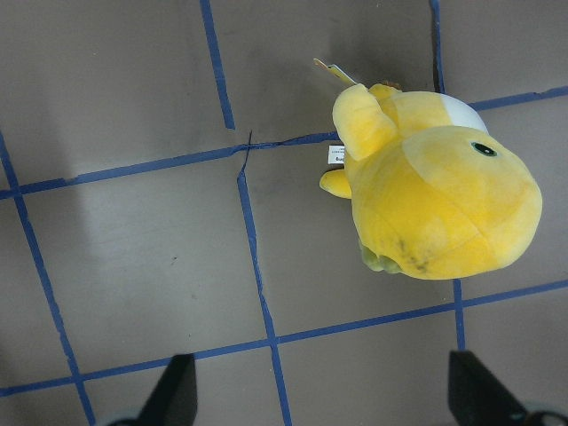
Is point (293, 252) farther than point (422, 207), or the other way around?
point (293, 252)

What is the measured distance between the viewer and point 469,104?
0.456 metres

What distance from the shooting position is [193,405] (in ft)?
0.474

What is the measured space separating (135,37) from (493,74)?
0.385 meters

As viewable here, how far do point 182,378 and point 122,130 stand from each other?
371 millimetres

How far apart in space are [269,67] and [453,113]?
0.193 meters

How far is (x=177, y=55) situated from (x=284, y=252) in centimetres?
24.4

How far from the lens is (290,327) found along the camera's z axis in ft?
1.656

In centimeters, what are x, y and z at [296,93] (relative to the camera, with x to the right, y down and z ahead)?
(1.3, -13.0, 44.4)

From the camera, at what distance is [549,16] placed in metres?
0.441

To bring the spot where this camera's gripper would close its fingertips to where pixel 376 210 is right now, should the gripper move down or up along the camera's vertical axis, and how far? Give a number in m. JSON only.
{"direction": "up", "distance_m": 0.060}

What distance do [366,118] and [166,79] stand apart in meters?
0.227

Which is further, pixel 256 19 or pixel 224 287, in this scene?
pixel 224 287

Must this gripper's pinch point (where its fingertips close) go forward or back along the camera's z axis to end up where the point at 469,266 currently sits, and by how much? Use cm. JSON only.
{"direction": "forward", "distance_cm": 10.4}

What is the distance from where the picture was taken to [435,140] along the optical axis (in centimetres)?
27.5

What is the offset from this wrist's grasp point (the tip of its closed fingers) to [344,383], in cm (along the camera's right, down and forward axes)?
(6.4, 15.9, 36.6)

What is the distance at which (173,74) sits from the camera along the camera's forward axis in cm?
43.2

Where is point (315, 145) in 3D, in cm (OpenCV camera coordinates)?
(3.4, -7.7, 45.7)

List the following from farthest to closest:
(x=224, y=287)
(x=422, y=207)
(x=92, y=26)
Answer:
(x=224, y=287) → (x=92, y=26) → (x=422, y=207)

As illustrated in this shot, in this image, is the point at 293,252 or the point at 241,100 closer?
the point at 241,100

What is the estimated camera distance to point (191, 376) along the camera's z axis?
0.142 meters

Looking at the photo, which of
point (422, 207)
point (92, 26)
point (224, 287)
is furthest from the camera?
point (224, 287)

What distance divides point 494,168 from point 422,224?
0.056 metres

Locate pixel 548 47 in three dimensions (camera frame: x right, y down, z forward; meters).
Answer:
(0.288, -0.183, 0.448)

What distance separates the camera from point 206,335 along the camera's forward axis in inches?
19.70

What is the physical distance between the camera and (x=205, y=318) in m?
0.495

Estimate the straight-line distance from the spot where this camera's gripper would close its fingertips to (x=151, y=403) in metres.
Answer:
0.068
